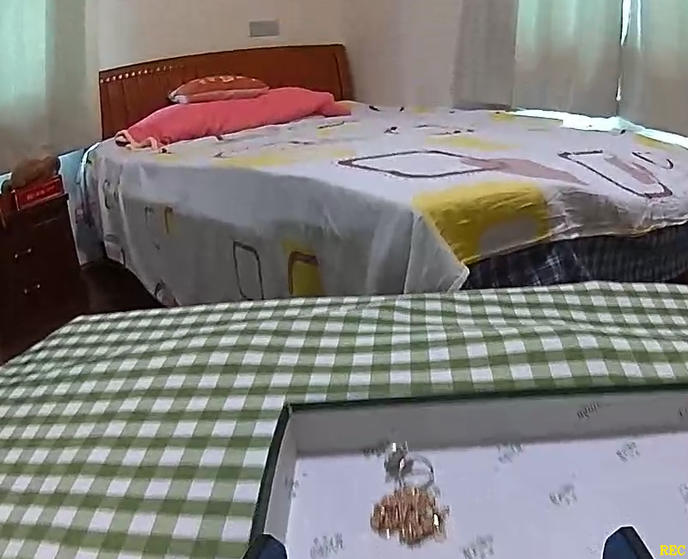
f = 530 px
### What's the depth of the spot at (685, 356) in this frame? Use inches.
14.0

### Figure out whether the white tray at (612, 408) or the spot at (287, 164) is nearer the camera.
white tray at (612, 408)

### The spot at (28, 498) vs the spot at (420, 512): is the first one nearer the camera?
Nope.

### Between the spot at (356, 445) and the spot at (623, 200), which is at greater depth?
spot at (623, 200)

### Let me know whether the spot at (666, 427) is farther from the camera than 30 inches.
Nope.

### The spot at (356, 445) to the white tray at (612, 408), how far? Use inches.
6.1

